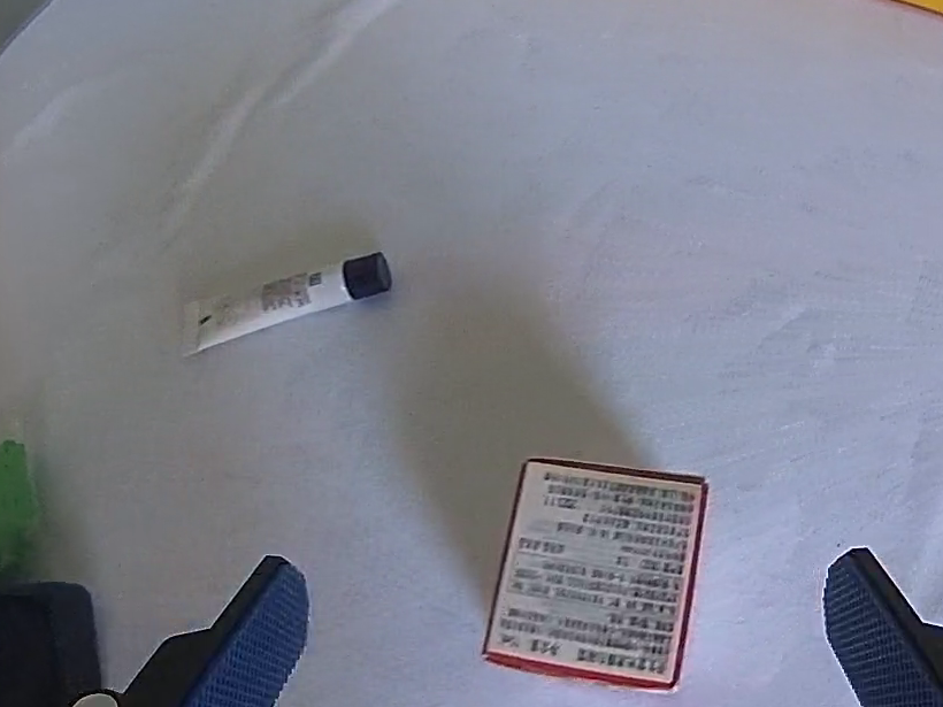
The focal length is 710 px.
What's the camera's distance to the small printed box @ (x=597, y=577)? about 13.3 centimetres
I'm curious how wide the small printed box @ (x=597, y=577) is. about 3.7 centimetres
